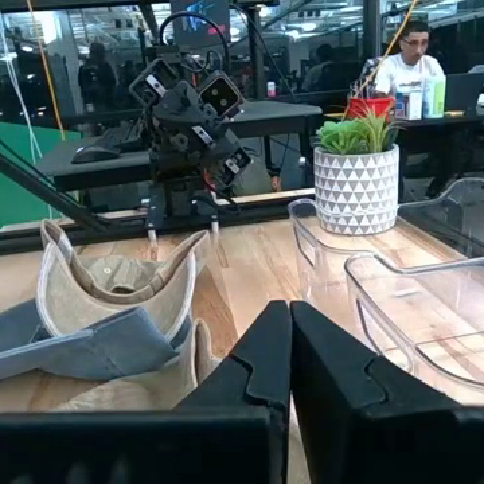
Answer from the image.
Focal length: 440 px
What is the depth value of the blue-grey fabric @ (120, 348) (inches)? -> Close to 13.8 in.
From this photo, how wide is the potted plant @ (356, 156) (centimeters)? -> Around 12.2 cm across.
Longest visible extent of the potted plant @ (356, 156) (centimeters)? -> I'd put the potted plant @ (356, 156) at 17.8 cm.
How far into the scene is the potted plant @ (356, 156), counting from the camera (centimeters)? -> 63.2 cm or so.
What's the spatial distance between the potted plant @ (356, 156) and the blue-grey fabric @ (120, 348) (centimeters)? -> Roughly 43.6 cm.
